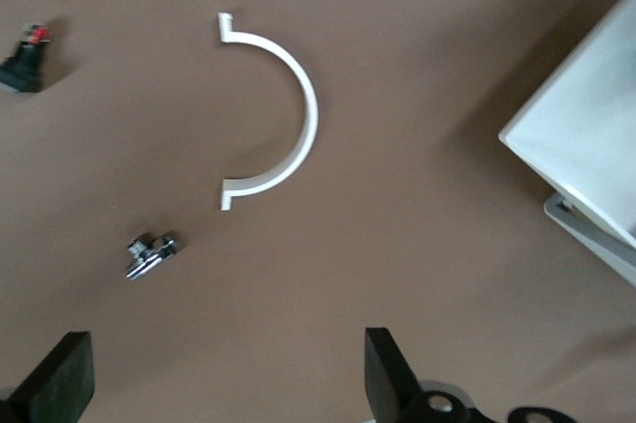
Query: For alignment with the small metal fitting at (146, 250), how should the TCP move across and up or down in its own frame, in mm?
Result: left 112 millimetres; down 57 millimetres
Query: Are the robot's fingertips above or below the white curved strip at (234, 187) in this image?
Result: below
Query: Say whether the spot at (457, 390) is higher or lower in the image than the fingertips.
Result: lower
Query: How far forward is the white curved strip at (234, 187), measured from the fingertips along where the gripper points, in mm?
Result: 312 millimetres
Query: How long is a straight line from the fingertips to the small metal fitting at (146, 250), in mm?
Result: 348 millimetres
